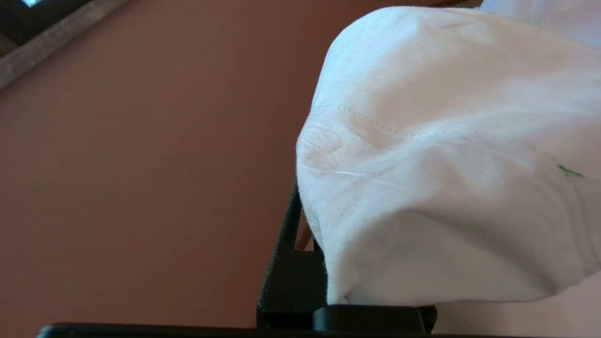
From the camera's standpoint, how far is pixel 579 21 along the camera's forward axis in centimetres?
45.4

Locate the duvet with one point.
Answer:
(422, 188)
